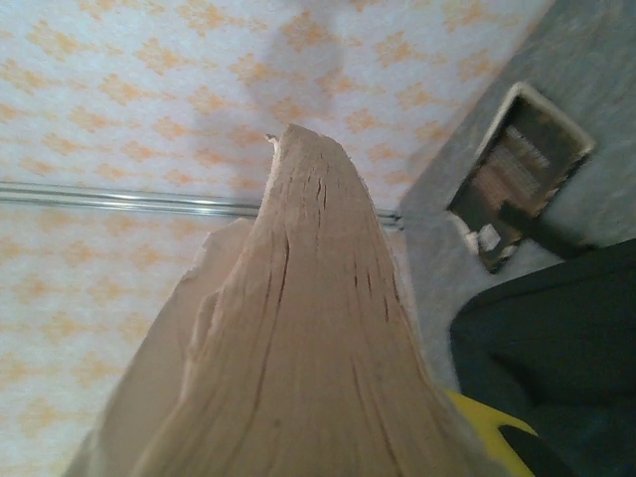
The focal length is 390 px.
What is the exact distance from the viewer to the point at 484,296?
378 mm

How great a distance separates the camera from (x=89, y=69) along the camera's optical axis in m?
0.526

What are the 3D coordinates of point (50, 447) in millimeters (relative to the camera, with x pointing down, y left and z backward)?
(338, 433, -613)

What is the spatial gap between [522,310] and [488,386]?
83mm

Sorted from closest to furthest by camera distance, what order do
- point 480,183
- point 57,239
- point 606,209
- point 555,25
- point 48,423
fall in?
point 606,209
point 555,25
point 480,183
point 48,423
point 57,239

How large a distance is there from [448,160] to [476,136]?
0.079m

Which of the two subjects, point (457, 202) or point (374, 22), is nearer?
point (374, 22)

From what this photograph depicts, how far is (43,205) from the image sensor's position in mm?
763

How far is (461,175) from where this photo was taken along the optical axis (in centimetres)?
62.6

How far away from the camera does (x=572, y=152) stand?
0.409m

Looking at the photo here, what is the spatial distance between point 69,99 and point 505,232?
0.649 m

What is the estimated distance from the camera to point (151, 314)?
728mm

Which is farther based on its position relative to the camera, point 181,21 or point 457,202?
point 457,202

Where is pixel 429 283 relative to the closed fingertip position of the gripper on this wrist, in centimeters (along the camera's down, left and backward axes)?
(5.3, -19.6, -61.6)

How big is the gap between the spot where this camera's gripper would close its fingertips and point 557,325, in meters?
0.271

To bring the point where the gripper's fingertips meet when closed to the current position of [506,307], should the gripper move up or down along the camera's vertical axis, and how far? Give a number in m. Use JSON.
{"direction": "down", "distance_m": 0.030}

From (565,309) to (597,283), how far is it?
0.107 ft

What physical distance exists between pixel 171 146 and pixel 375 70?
37.2cm

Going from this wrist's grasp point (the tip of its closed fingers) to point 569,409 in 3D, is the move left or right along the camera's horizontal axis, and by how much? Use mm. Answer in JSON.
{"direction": "right", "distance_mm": 174}

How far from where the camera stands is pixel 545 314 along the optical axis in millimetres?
307

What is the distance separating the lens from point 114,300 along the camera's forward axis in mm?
724

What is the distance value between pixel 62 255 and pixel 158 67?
435mm

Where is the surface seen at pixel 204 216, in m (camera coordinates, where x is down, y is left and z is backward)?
(-0.041, 0.253, -0.833)

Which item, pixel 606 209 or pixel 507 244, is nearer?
pixel 606 209

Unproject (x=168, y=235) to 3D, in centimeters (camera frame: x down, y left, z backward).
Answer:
(-0.1, 31.7, -79.9)

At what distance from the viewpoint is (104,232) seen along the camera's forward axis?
771 mm

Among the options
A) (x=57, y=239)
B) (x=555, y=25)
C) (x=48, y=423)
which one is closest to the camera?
(x=555, y=25)
